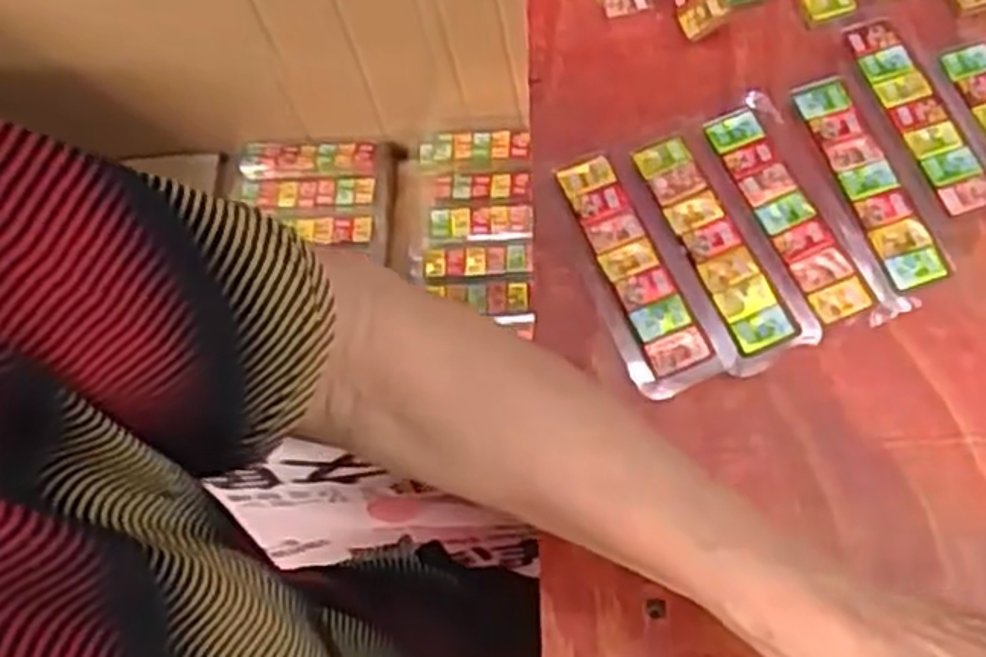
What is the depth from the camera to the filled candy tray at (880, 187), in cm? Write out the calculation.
Opposite edges: (812, 84), (926, 286)
True size across the line of sight ≈ 11.0 cm
Apparent size = sqrt((926 - 812)^2 + (286 - 84)^2) = 232 px
Focal length ≈ 1020 px
Distance = focal length * true size / apparent size = 1020 * 11.0 / 232 = 48.4 cm
